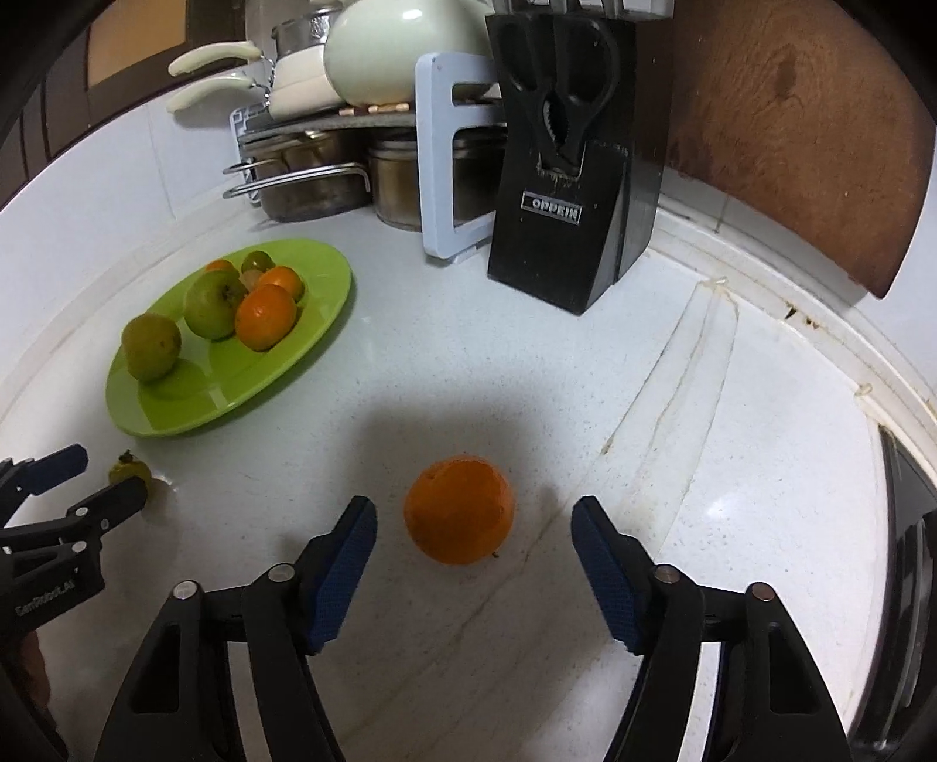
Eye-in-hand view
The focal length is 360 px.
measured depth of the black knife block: 20.4 centimeters
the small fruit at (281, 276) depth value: 21.4 centimeters
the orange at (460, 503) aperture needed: 3.9 centimeters
